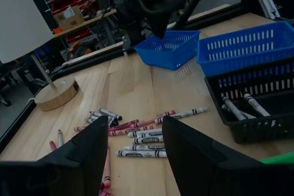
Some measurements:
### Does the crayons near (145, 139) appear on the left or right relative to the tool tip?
right

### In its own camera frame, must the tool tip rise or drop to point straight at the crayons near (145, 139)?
down

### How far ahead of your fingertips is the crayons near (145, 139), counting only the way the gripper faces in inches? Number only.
6.5

